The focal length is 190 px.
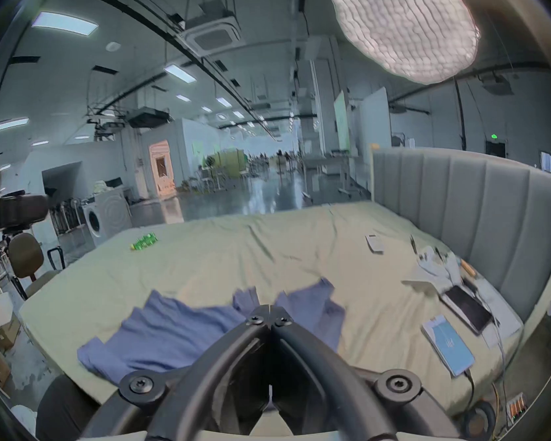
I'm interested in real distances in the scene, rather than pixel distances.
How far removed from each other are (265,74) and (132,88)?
5.038 m

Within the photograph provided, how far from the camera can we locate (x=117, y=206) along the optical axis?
220.7 centimetres

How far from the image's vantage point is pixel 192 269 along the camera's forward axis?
24.37 inches

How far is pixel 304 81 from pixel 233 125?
335.2 centimetres

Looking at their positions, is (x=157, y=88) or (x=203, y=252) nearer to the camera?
(x=203, y=252)

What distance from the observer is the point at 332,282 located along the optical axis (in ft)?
1.594

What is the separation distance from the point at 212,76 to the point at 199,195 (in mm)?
3812

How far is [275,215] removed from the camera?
1107mm

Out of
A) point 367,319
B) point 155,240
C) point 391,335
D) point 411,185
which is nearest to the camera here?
point 391,335

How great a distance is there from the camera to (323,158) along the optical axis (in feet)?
10.332

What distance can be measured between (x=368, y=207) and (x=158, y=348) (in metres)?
1.159

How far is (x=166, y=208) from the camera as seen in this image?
448.1 cm

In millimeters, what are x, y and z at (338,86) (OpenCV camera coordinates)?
(2081, -4394, 4927)

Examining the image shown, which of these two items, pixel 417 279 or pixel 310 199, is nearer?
pixel 417 279

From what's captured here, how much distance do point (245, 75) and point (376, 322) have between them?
855.0 centimetres

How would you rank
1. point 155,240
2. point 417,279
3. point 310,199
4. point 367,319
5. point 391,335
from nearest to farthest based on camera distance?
1. point 391,335
2. point 367,319
3. point 417,279
4. point 155,240
5. point 310,199

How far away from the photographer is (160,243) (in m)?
0.886

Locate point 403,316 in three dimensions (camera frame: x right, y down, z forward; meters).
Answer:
(0.292, 0.214, 0.324)

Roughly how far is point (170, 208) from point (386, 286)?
16.520 feet

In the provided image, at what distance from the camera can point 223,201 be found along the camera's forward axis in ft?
13.889

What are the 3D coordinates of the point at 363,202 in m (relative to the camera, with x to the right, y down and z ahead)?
(0.583, -0.122, 1.146)

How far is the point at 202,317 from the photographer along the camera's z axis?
0.398m

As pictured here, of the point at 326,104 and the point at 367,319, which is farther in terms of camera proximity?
the point at 326,104
